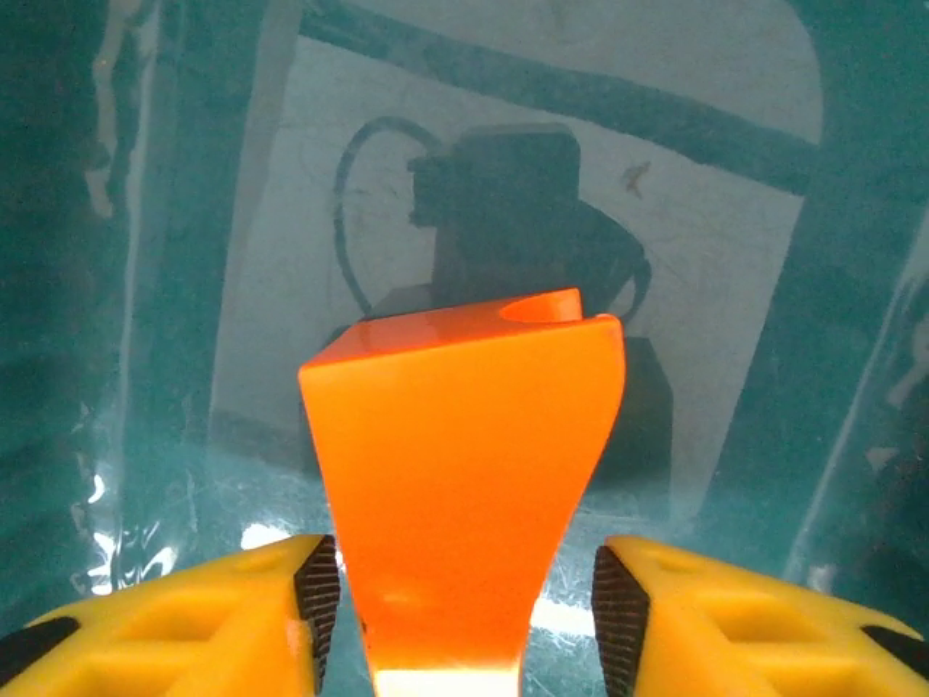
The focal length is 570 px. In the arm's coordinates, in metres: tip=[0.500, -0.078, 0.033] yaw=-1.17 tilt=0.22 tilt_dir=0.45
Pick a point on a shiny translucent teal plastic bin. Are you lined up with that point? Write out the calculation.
Shiny translucent teal plastic bin: at (86, 363)
Where the gripper would land: (464, 561)
Offset right in the picture ≈ -0.067 m
Offset up in the picture ≈ 0.032 m
Picture right, in the arm's axes = (cos(yaw), sin(yaw)) = (cos(-1.17), sin(-1.17)) = (0.390, -0.921)
Picture up, in the arm's axes = (-sin(yaw), cos(yaw)) = (0.921, 0.390)
Move = offset right × picture right + offset up × picture up = -0.067 × (0.390, -0.921) + 0.032 × (0.921, 0.390) = (0.003, 0.074) m
Target = tip + move = (0.500, -0.078) + (0.003, 0.074) = (0.503, -0.004) m
Length of the move = √(0.003² + 0.074²) = 0.074 m
Lined up (within 0.02 m)? 0.074 ≥ 0.02, so no
